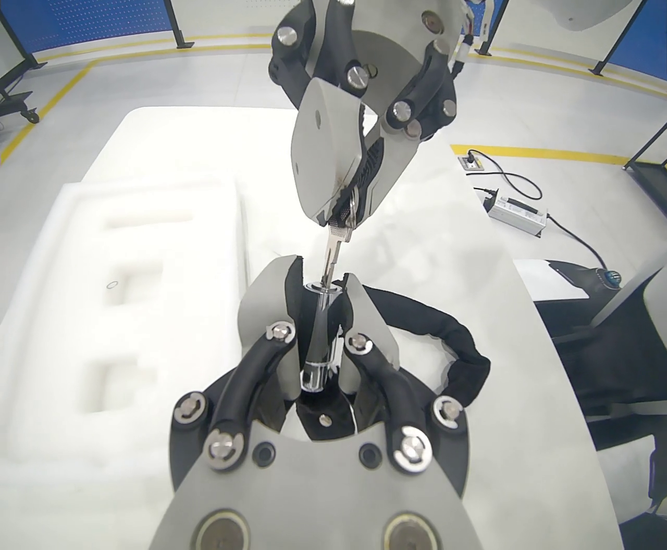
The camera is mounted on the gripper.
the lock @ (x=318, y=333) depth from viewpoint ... 0.104 meters
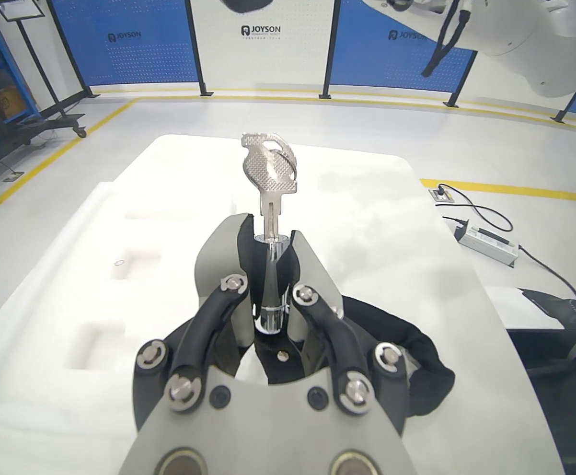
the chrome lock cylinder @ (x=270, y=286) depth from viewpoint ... 0.117 meters
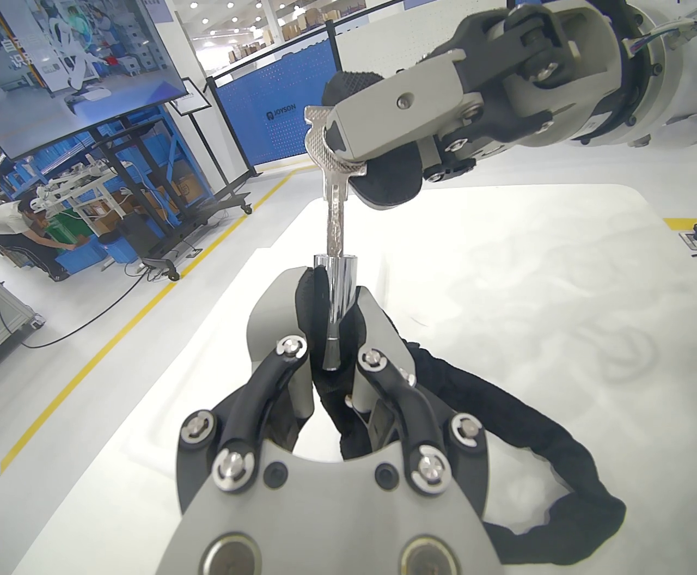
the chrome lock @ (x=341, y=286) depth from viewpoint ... 0.112 meters
